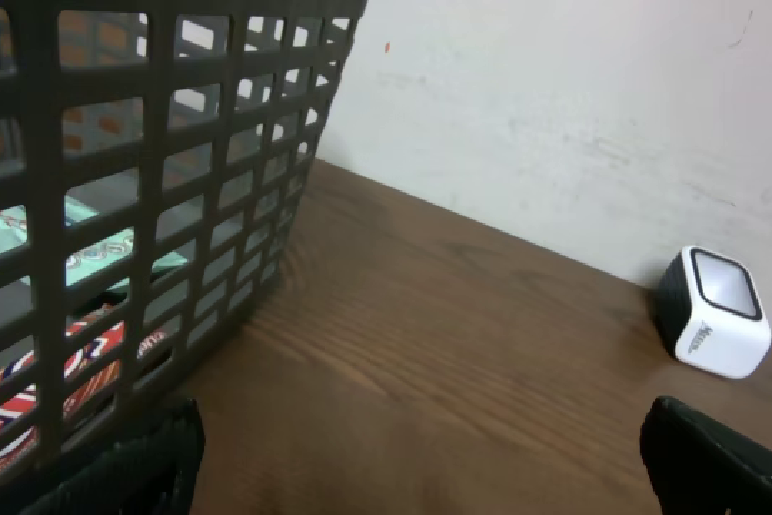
gripper to the basket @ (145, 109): go left or go right?
=> Left.
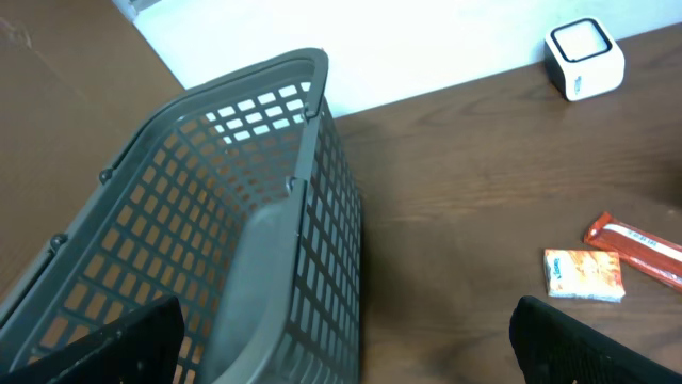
gripper to the reddish packet: go left or go right?
=> Right.
